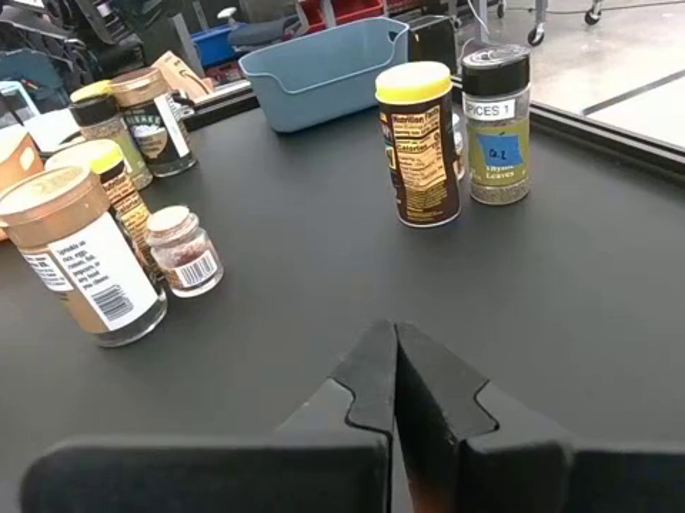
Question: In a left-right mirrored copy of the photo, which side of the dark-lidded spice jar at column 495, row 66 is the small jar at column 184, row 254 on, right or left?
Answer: right

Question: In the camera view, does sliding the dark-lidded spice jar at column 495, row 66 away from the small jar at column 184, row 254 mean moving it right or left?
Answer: right

